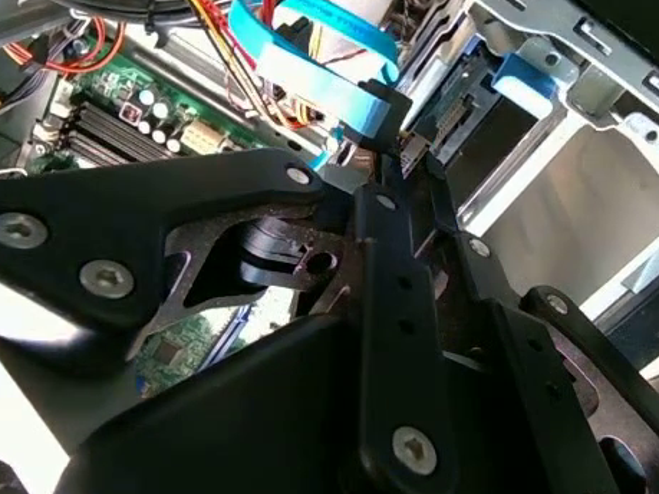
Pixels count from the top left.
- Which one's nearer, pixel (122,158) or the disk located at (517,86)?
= disk located at (517,86)
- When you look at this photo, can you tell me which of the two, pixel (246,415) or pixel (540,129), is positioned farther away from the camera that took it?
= pixel (540,129)
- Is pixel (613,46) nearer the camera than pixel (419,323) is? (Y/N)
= N.
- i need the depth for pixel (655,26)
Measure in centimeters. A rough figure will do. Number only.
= 12
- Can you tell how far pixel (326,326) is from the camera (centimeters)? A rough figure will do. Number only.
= 9
